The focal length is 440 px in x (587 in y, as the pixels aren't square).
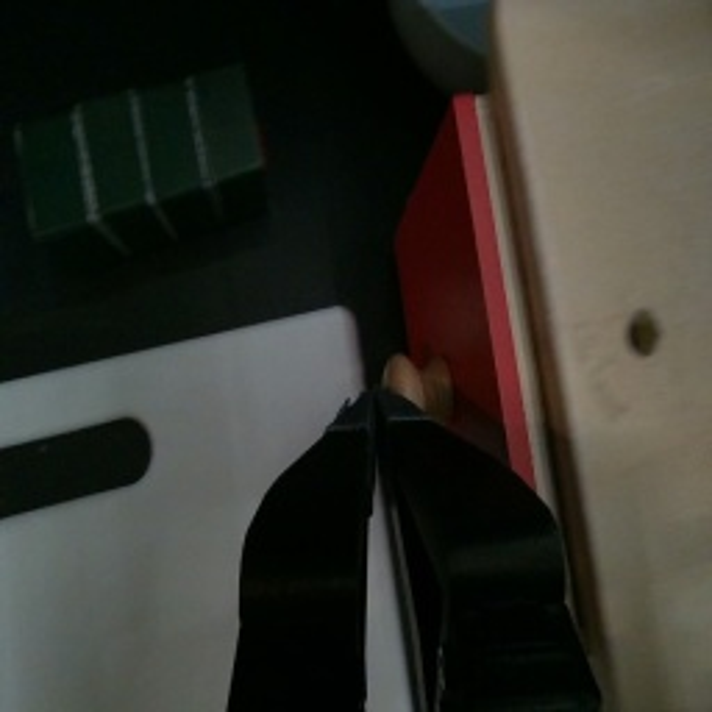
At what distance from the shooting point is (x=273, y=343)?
0.213 m

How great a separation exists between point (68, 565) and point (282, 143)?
18.0cm

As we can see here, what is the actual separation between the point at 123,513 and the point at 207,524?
37 millimetres

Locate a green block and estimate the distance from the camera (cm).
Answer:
[140,168], 17.7 cm

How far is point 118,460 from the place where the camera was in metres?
0.199

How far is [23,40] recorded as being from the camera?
0.219m

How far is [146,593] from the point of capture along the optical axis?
19.3cm

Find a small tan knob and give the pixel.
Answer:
(413, 382)

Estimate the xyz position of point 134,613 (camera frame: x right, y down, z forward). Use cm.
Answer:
(-9.9, 8.6, 19.2)

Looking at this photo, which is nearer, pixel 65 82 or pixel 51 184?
pixel 51 184

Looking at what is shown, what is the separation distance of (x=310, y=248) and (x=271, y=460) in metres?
0.080

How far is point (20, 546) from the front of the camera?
0.626ft

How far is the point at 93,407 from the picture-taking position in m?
0.201

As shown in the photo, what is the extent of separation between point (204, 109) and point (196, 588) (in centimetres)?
15.7

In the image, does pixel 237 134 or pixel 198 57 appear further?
pixel 198 57

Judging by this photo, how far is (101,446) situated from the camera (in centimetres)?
19.9

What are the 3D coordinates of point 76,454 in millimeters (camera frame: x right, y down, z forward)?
(-129, 35, 198)

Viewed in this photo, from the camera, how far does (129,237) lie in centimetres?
19.6
